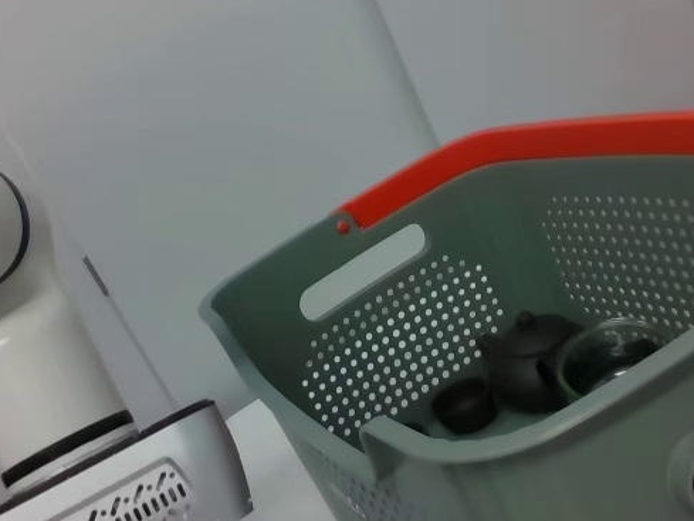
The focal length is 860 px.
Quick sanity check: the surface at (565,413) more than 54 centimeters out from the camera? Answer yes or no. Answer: no
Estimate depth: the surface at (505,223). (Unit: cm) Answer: 61.3 centimeters
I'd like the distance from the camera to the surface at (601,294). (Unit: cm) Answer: 57.7 centimeters
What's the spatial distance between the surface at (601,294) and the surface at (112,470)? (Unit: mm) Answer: 365 millimeters
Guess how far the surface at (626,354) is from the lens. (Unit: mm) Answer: 535 millimeters
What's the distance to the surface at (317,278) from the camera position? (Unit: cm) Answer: 59.3 centimeters
